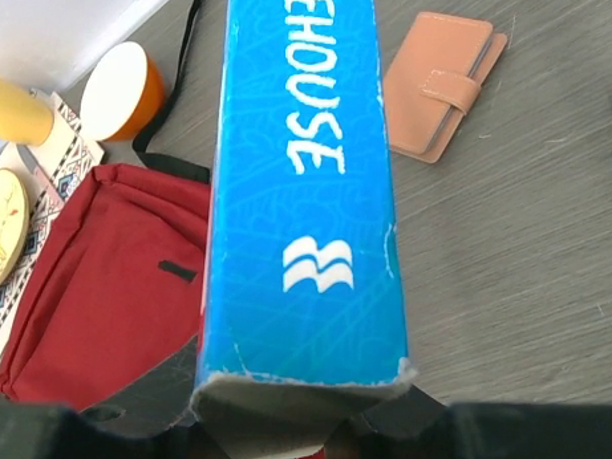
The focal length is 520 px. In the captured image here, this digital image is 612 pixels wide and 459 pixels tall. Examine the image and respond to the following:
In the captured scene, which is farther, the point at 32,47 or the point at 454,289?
the point at 32,47

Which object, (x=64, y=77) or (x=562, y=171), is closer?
(x=562, y=171)

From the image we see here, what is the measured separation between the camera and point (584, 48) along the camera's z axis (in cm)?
35.7

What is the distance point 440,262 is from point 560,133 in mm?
115

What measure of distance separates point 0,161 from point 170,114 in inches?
15.51

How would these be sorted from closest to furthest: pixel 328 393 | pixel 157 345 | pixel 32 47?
pixel 328 393
pixel 157 345
pixel 32 47

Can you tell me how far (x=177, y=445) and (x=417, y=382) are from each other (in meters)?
0.323

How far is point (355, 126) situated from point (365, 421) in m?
0.048

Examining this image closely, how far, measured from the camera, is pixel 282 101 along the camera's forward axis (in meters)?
0.090

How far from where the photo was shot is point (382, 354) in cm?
7.2

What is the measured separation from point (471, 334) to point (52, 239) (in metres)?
0.423

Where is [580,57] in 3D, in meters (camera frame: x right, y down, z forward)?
(0.183, -0.114, 0.357)

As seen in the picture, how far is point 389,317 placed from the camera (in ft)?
0.246

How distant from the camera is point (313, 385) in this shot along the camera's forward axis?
6.9 centimetres

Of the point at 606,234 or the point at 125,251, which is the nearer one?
the point at 606,234

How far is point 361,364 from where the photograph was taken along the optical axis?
0.232 feet

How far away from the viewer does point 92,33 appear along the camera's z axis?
0.725 metres

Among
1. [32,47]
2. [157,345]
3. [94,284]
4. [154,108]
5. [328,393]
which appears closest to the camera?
[328,393]

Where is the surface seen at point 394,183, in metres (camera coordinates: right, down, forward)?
(0.069, -0.035, 0.410)

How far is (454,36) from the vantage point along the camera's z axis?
0.389m

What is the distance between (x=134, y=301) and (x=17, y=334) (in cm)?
15.8

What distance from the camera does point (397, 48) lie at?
443mm

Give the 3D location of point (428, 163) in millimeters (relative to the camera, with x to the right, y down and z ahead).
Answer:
(92, -49, 399)
